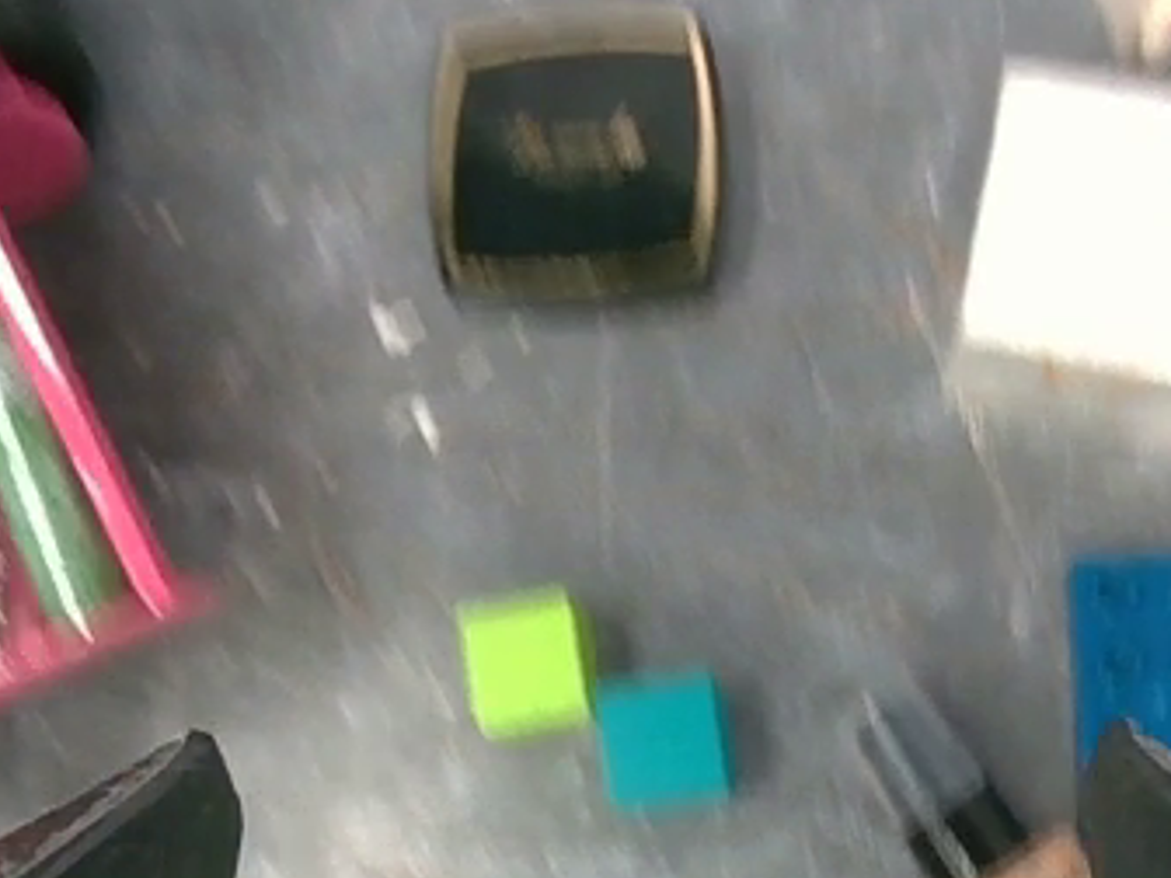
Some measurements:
true distance the black compact at (573,88) to the blue brick at (1144,611)	7 in
